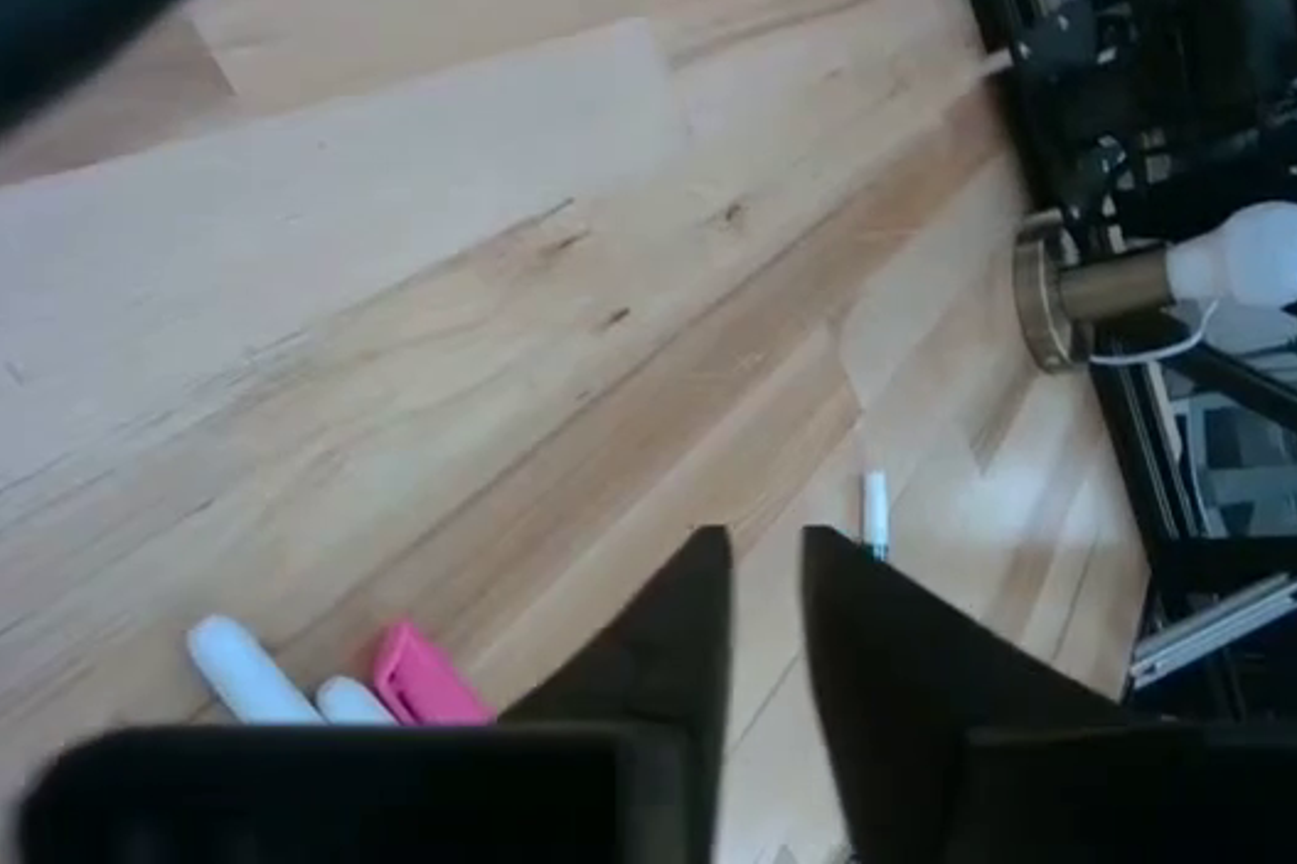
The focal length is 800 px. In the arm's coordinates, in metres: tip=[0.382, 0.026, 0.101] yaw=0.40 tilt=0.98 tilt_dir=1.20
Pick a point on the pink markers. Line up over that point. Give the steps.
Pink markers: pixel (436, 685)
Where the gripper would land: (397, 605)
Gap right in the image: about 0.008 m
Gap up in the image: about -0.017 m
Image right, in the arm's axes = (cos(yaw), sin(yaw)) = (cos(0.40), sin(0.40)) = (0.921, 0.389)
Image up, in the arm's axes = (-sin(yaw), cos(yaw)) = (-0.389, 0.921)
Move = gap right * image right + gap up * image up = 0.008 * (0.921, 0.389) + (-0.017) * (-0.389, 0.921) = (0.014, -0.013) m
Goal = tip + move = (0.382, 0.026) + (0.014, -0.013) = (0.396, 0.013) m
Distance to move = sqrt(0.014^2 + (-0.013)^2) = 0.019 m
Already lined up (within 0.02 m)? 0.019 < 0.02, so yes
